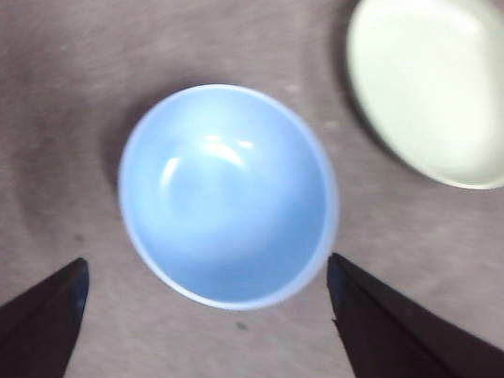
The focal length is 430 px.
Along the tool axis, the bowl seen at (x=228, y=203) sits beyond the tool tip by 170 millimeters.
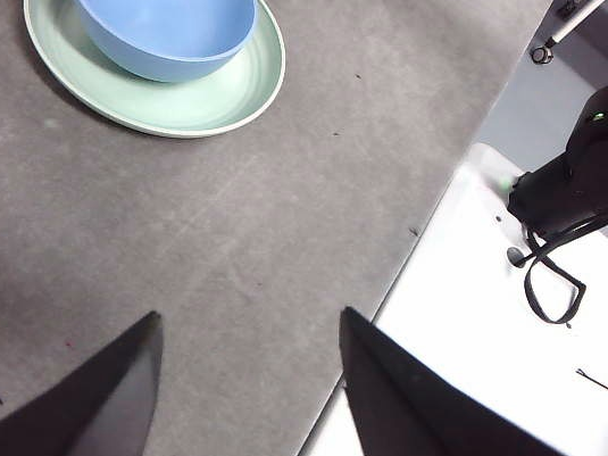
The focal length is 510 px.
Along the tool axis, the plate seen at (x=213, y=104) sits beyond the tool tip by 307 millimeters.
